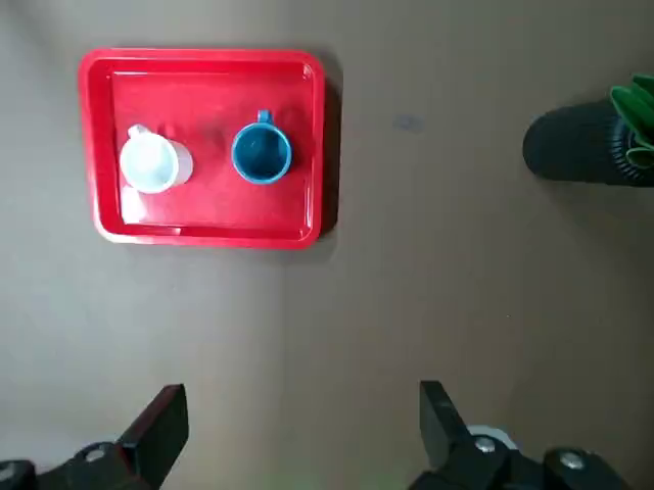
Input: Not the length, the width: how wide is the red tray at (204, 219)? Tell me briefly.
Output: Something like 35cm.
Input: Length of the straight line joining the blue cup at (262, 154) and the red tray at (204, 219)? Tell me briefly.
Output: Roughly 13cm.
